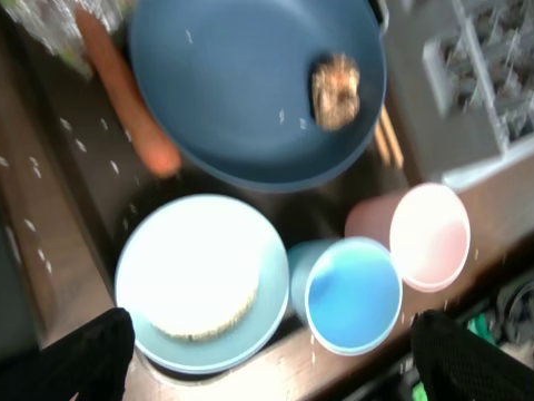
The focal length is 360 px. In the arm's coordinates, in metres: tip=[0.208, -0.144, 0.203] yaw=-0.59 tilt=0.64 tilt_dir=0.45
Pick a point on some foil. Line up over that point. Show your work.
Foil: pixel (45, 16)
Where the gripper would land: (186, 264)
Offset right in the image ≈ -0.103 m
Offset up in the image ≈ 0.173 m
Image right, in the arm's axes = (cos(yaw), sin(yaw)) = (cos(-0.59), sin(-0.59)) = (0.831, -0.556)
Image up, in the arm's axes = (-sin(yaw), cos(yaw)) = (0.556, 0.831)
Move = offset right × image right + offset up × image up = -0.103 × (0.831, -0.556) + 0.173 × (0.556, 0.831) = (0.011, 0.201) m
New position = tip + move = (0.208, -0.144) + (0.011, 0.201) = (0.219, 0.057) m
Length of the move = √(0.011² + 0.201²) = 0.201 m
Lined up before the move (within 0.02 m)? 0.201 ≥ 0.02, so no
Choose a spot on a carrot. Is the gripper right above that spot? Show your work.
Carrot: pixel (156, 149)
Where the gripper would land: (186, 264)
Offset right in the image ≈ -0.025 m
Offset up in the image ≈ 0.082 m
Image right, in the arm's axes = (cos(yaw), sin(yaw)) = (cos(-0.59), sin(-0.59)) = (0.831, -0.556)
Image up, in the arm's axes = (-sin(yaw), cos(yaw)) = (0.556, 0.831)
Move = offset right × image right + offset up × image up = -0.025 × (0.831, -0.556) + 0.082 × (0.556, 0.831) = (0.025, 0.082) m
New position = tip + move = (0.208, -0.144) + (0.025, 0.082) = (0.233, -0.062) m
Length of the move = √(0.025² + 0.082²) = 0.086 m
Lined up (within 0.02 m)? 0.086 ≥ 0.02, so no
